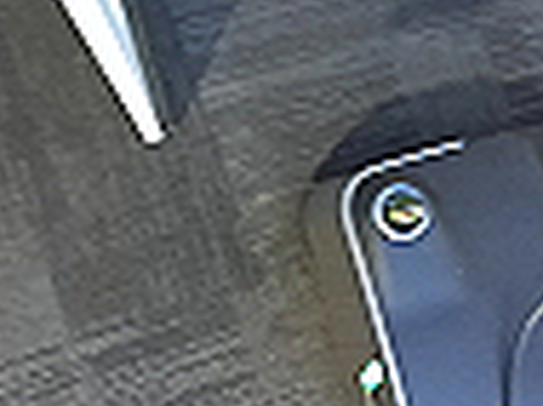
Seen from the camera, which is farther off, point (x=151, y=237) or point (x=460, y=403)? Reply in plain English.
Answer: Farther: point (x=151, y=237)
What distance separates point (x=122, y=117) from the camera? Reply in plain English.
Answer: I'd say 76 cm.
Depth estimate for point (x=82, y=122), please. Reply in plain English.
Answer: Around 76 cm.
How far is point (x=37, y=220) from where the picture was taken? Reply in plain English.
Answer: I'd estimate 73 cm.
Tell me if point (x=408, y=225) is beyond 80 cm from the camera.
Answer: no
